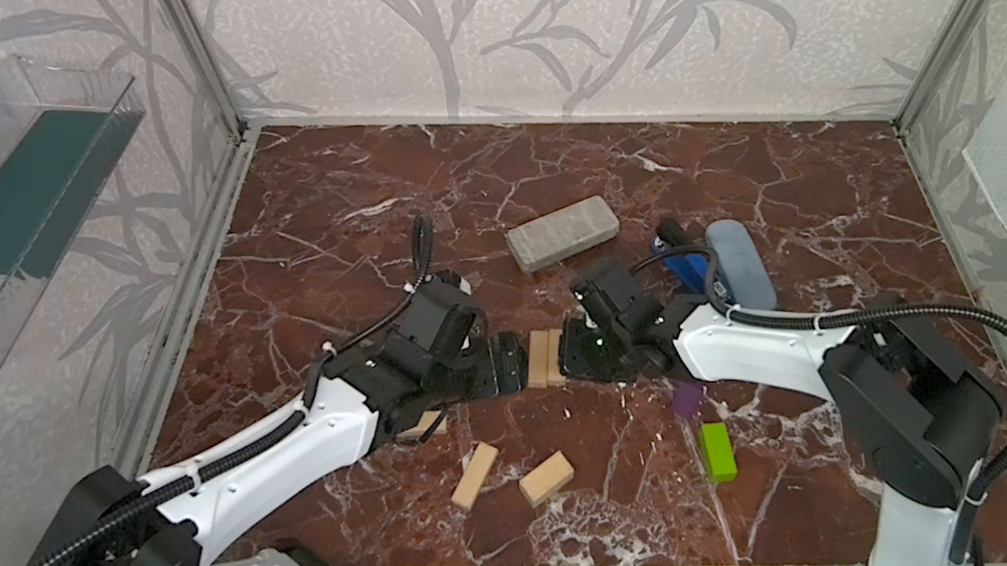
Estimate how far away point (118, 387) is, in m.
0.95
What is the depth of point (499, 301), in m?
1.02
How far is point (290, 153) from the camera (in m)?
1.20
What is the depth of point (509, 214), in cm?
111.7
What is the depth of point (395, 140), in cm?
122.3
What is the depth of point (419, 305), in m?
0.67
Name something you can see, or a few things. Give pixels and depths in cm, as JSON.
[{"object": "grey stone brick", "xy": [537, 244], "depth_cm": 103.9}, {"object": "wood block bottom slanted", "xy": [483, 456], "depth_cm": 86.3}, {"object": "green block", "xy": [716, 439], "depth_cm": 86.9}, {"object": "wood block", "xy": [556, 470], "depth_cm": 83.8}]
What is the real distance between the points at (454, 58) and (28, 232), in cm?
68.6
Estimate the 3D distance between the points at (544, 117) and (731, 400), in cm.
58.5
